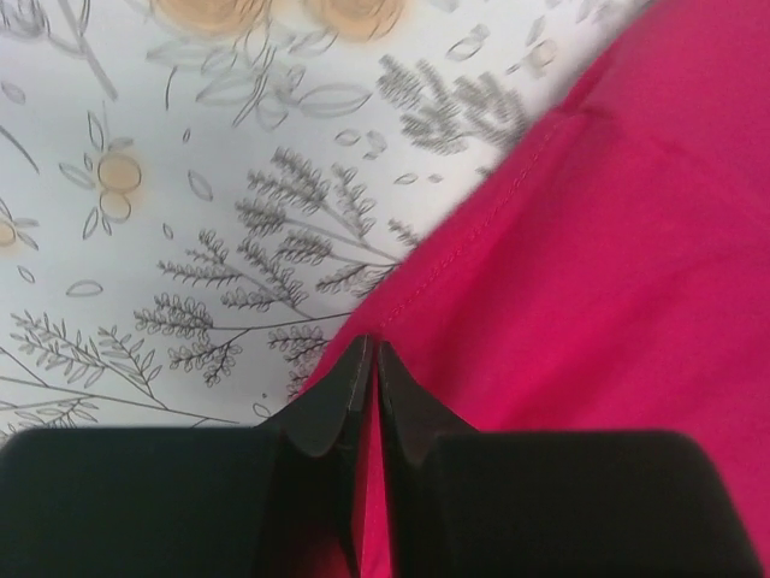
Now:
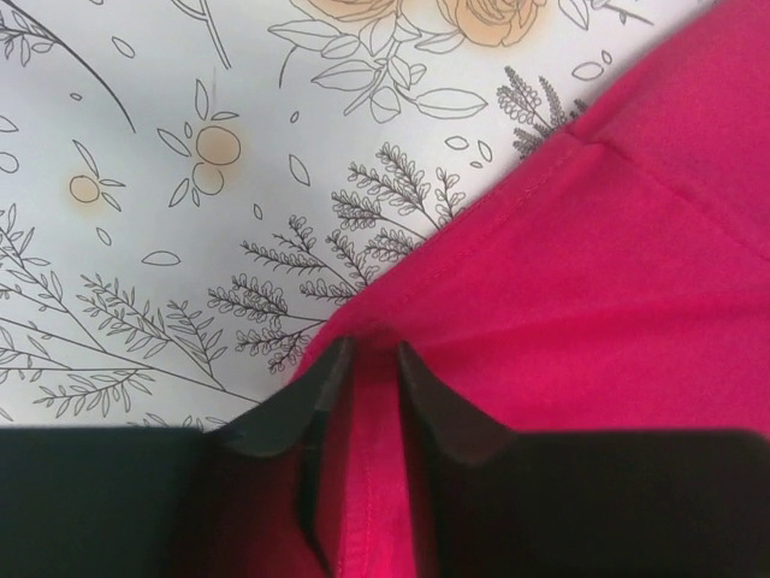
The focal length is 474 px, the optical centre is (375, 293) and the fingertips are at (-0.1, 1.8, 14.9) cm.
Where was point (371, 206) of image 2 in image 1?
[275, 211]
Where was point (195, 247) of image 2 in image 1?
[114, 274]
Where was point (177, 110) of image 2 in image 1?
[74, 144]
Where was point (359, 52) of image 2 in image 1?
[237, 64]
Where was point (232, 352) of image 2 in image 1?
[167, 370]
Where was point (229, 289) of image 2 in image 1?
[153, 310]
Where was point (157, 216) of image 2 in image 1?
[73, 249]
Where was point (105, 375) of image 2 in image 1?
[50, 408]
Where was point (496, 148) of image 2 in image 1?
[387, 137]
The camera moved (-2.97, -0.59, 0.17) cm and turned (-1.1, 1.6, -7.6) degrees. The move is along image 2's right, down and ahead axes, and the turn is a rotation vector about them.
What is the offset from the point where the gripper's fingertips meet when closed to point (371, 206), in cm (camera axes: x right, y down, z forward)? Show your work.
In image 1: (275, 211)
Lens distortion: small
With the camera's turn undone = (275, 211) rotated by (1.1, -1.6, 7.6) degrees = (273, 188)
Shift in x = 273 - 371 = -98 px
Pixels from centre = 273 - 375 = -102 px
Depth = (focal length * move right - pixels from centre * move ahead) / shift = (474 * (-2.97) - (-102) * 0.17) / (-98) = (-1407.78 - (-17.34)) / (-98) = -1390.44 / (-98) = 14.2 cm
Right of the camera = (x - centre x) * depth / focal length = (371 - 375) * 14.2 / 474 = -0.1 cm
Down from the camera = (y - centre y) * depth / focal length = (206 - 293) * 14.2 / 474 = -2.6 cm
From the fingertips = (right, down, depth) - fingertips = (-0.1, -2.6, 14.2) - (-0.1, 1.8, 14.9) = (0.0, -4.4, -0.7) cm
Between the fingers? no
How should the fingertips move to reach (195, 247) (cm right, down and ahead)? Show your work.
In image 1: (114, 274)
Lens distortion: small
With the camera's turn undone = (114, 274) rotated by (1.1, -1.6, 7.6) degrees = (102, 229)
Shift in x = 102 - 195 = -93 px
Pixels from centre = 102 - 375 = -273 px
Depth = (focal length * move right - pixels from centre * move ahead) / shift = (474 * (-2.97) - (-273) * 0.17) / (-93) = (-1407.78 - (-46.41)) / (-93) = -1361.37 / (-93) = 14.6 cm
Right of the camera = (x - centre x) * depth / focal length = (195 - 375) * 14.6 / 474 = -5.5 cm
Down from the camera = (y - centre y) * depth / focal length = (247 - 293) * 14.6 / 474 = -1.4 cm
From the fingertips = (right, down, depth) - fingertips = (-5.5, -1.4, 14.6) - (-0.1, 1.8, 14.9) = (-5.4, -3.2, -0.3) cm
Between the fingers? no
